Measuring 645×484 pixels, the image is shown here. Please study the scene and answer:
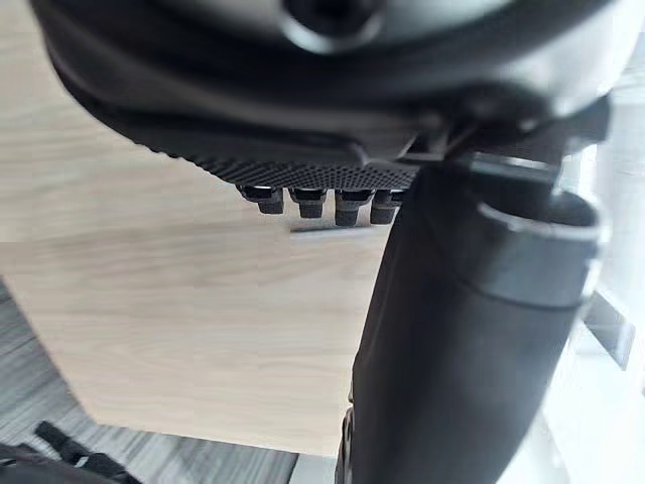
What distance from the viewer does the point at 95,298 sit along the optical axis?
487mm

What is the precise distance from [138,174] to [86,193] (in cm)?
9.6

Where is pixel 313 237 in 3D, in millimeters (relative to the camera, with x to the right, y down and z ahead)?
(-25, -25, 356)

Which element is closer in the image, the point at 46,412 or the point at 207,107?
the point at 207,107

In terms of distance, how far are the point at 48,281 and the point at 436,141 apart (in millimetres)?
668

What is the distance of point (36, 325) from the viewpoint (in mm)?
556

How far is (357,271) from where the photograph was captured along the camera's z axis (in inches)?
14.27

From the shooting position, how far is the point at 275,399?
49.1cm

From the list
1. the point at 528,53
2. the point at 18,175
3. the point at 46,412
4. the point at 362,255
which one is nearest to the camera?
the point at 528,53

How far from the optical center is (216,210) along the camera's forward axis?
0.370 metres

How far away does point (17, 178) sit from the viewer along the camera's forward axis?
42.2cm

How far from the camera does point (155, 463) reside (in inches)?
35.27

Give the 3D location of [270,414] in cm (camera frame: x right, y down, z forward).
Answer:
(-10.9, 26.6, 51.0)

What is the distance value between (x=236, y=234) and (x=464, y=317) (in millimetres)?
367

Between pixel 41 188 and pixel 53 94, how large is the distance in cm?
13.9

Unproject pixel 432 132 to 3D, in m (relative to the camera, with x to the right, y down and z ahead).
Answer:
(0.016, -0.021, 0.049)

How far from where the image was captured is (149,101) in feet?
0.161

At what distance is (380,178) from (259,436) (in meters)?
0.599

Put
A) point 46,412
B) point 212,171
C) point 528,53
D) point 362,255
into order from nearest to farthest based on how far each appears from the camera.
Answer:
1. point 528,53
2. point 212,171
3. point 362,255
4. point 46,412

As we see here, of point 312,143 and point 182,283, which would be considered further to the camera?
point 182,283

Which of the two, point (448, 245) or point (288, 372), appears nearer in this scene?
point (448, 245)

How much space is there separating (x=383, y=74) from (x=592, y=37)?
27 mm

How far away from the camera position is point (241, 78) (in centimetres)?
4.4
